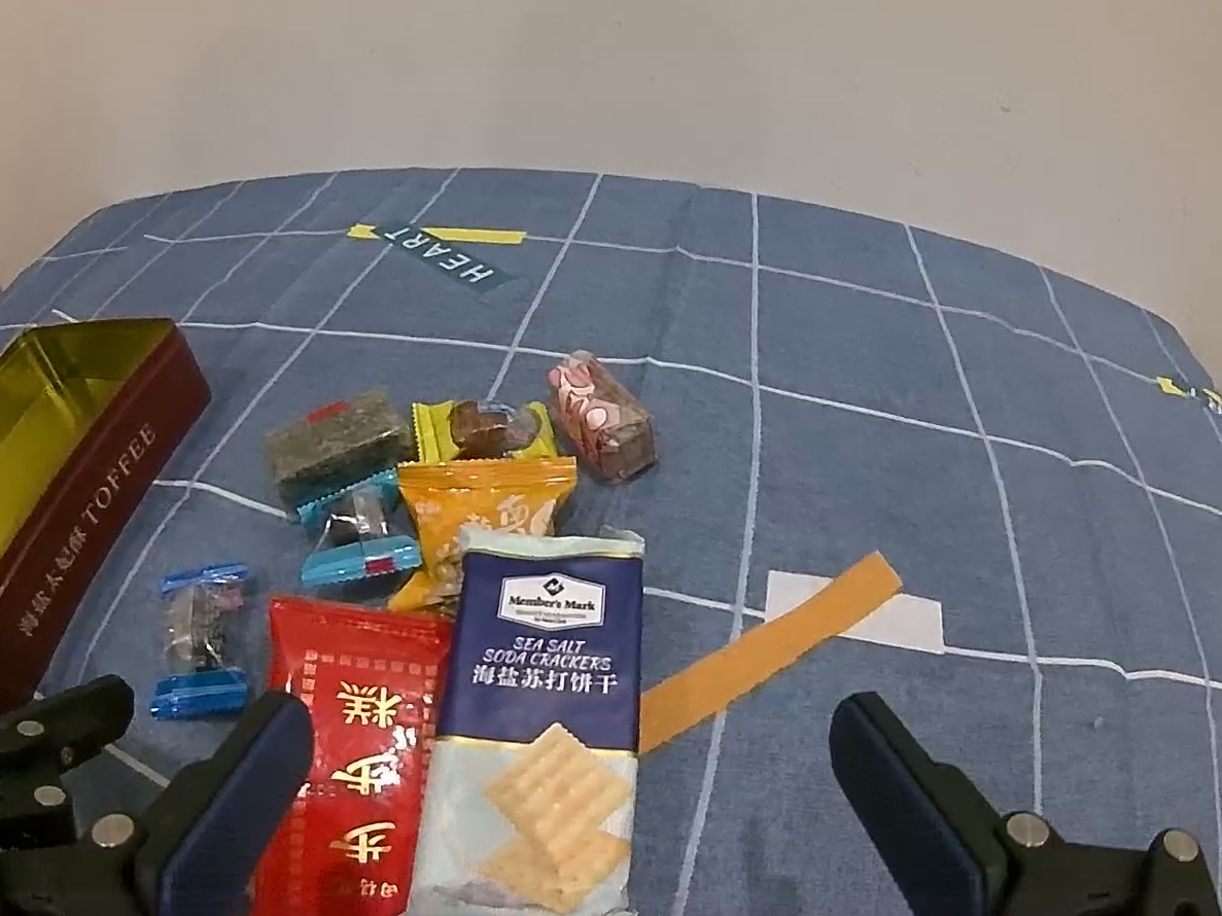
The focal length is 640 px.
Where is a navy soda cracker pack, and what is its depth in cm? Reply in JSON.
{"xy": [531, 783], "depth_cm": 14.9}
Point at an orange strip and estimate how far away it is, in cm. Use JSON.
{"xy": [761, 653], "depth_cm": 20.7}
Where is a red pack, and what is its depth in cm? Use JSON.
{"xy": [332, 876], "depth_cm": 14.1}
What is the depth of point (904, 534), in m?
0.236
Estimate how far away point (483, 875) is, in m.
0.135
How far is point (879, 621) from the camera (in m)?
0.212
